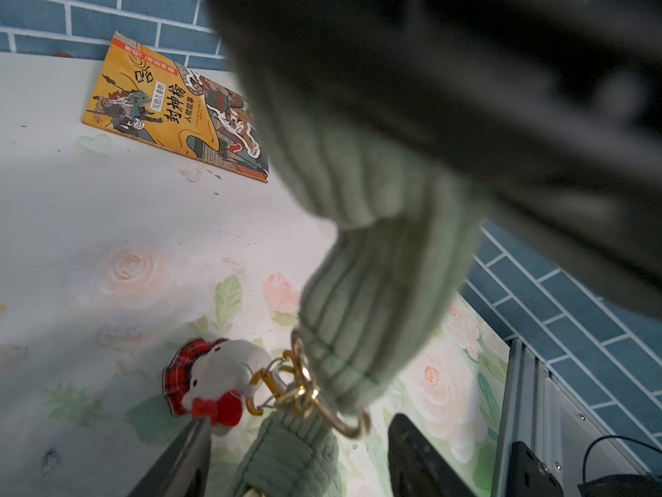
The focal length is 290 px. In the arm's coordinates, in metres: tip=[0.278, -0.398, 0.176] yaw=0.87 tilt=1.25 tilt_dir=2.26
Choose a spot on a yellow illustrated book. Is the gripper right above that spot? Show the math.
Yellow illustrated book: at (170, 112)
Spot straight below the gripper: (186, 482)
Error right in the picture ≈ -0.115 m
Error up in the picture ≈ 0.363 m
Picture right, in the arm's axes = (cos(yaw), sin(yaw)) = (cos(0.87), sin(0.87)) = (0.645, 0.764)
Picture up, in the arm's axes = (-sin(yaw), cos(yaw)) = (-0.764, 0.645)
Move = error right × picture right + error up × picture up = -0.115 × (0.645, 0.764) + 0.363 × (-0.764, 0.645) = (-0.352, 0.146) m
New position = tip + move = (0.278, -0.398) + (-0.352, 0.146) = (-0.074, -0.252) m
Length of the move = √((-0.352)² + 0.146²) = 0.381 m
Lined up (within 0.02 m)? 0.381 ≥ 0.02, so no
